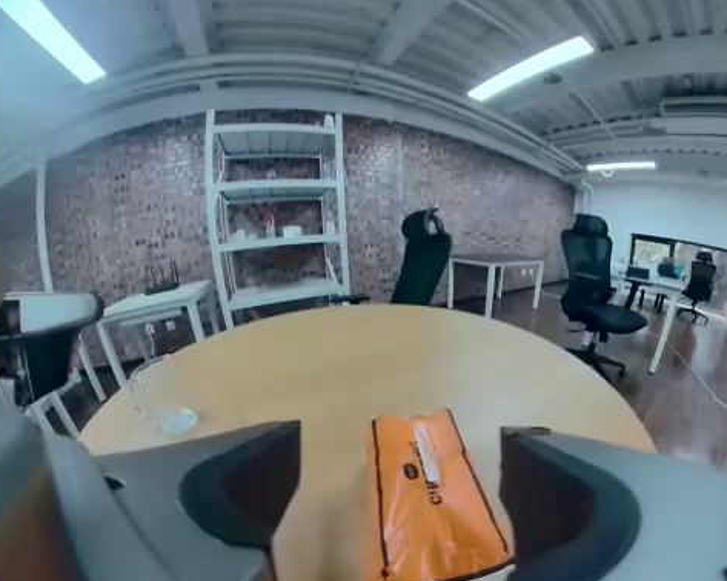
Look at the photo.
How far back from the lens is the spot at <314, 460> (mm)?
231
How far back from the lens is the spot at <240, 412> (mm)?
320
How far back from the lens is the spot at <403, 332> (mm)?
575
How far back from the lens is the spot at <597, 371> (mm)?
1099
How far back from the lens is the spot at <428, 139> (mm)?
2518
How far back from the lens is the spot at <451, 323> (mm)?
604
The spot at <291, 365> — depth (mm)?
461
